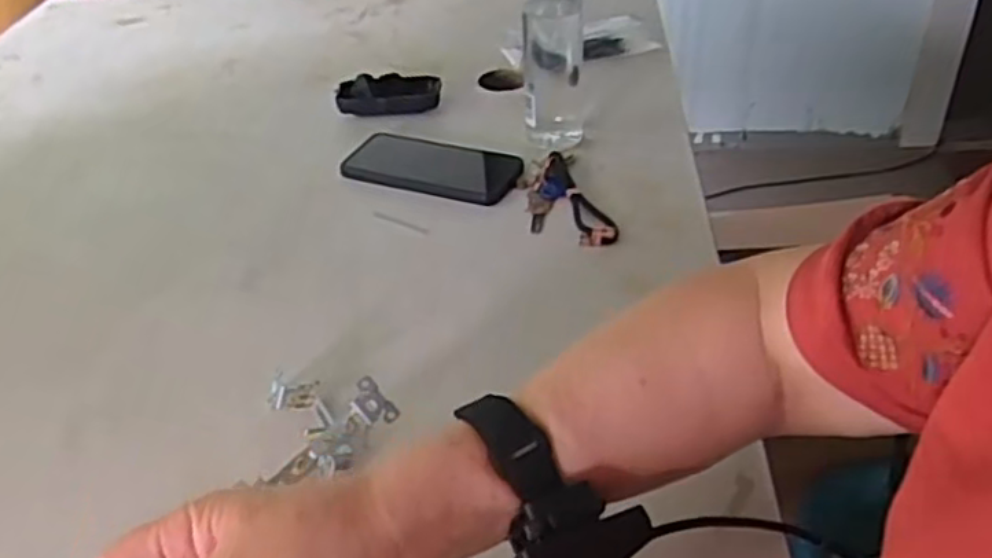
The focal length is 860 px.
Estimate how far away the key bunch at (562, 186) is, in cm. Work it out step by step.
Edges: (550, 152), (610, 245)
True size ~ 10.1 cm
Size in the image = sqrt((610 - 550)**2 + (245 - 152)**2) = 111 px
Distance = focal length * true size / size in the image = 860 * 10.1 / 111 = 78.3 cm
